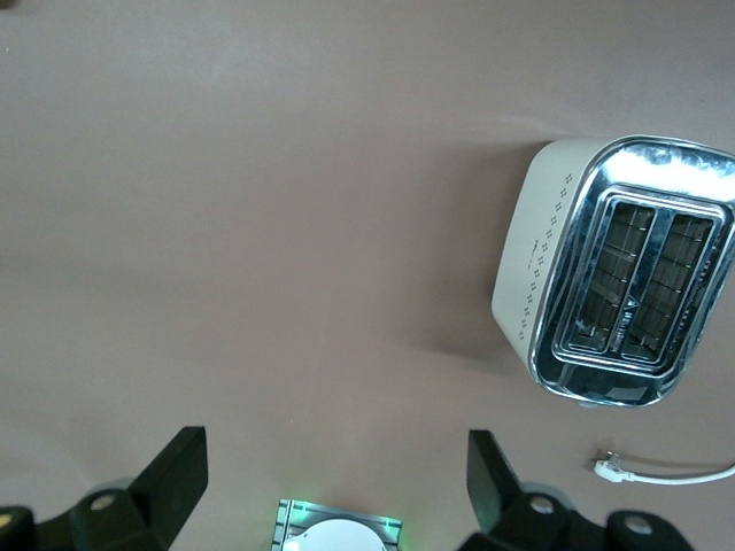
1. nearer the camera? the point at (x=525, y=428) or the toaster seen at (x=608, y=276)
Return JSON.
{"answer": "toaster seen at (x=608, y=276)"}
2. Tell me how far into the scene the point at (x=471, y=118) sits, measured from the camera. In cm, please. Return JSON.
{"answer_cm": 53.0}
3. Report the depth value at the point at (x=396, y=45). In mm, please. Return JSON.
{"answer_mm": 510}
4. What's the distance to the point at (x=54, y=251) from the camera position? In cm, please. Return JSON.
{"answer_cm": 58.8}
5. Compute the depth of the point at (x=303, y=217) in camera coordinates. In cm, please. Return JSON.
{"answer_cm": 56.8}
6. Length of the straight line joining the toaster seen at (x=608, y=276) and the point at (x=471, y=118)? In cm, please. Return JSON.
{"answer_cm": 24.1}
